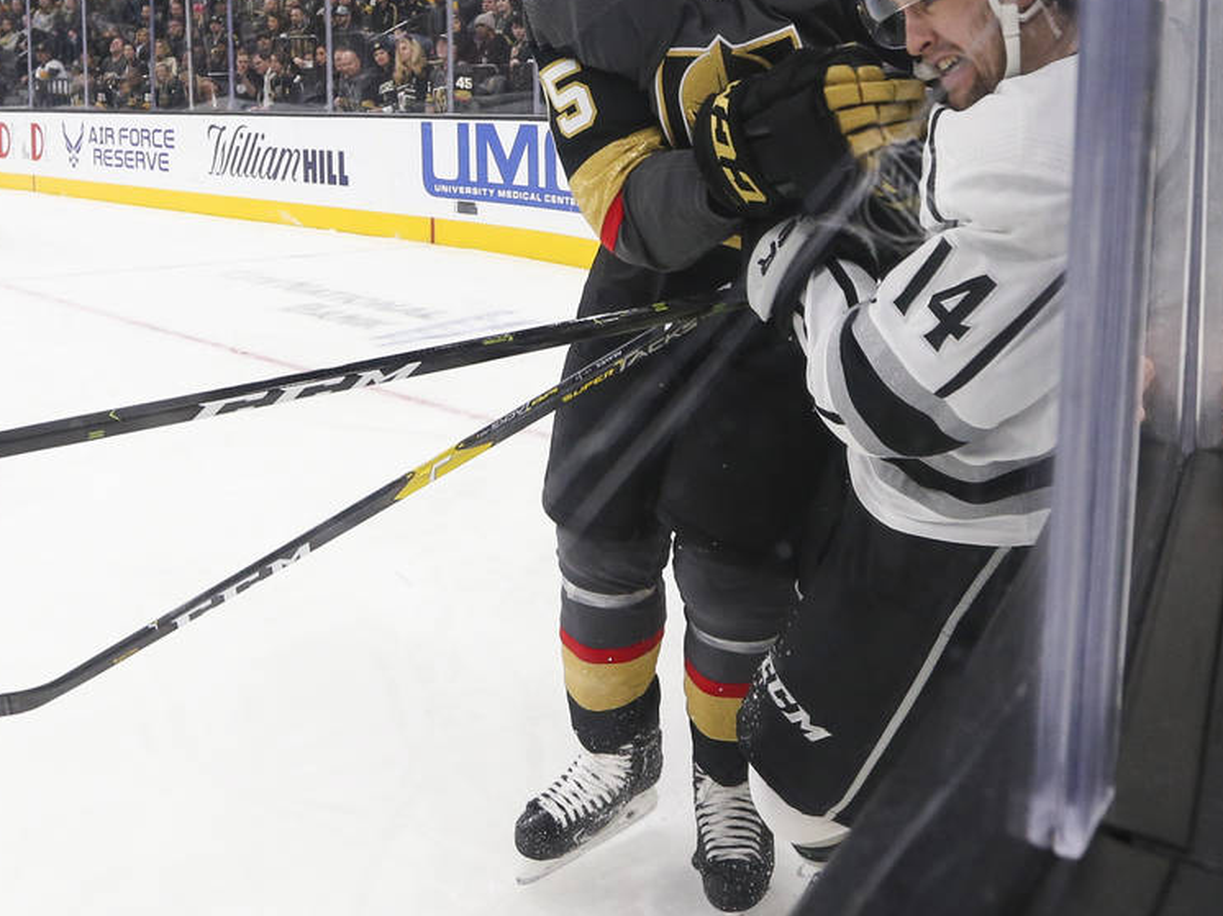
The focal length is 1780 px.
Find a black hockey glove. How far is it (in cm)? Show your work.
Pixel: (802, 131)
Opposite edges: (702, 177), (918, 82)
Size in pixels = √((918 − 702)² + (177 − 82)²) = 236 px
True size ≈ 29.3 cm
Depth = focal length × true size ÷ size in pixels = 1780 × 29.3 ÷ 236 = 221.0 cm
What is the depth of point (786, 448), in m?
2.919
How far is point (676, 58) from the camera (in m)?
2.682
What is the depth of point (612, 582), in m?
3.334
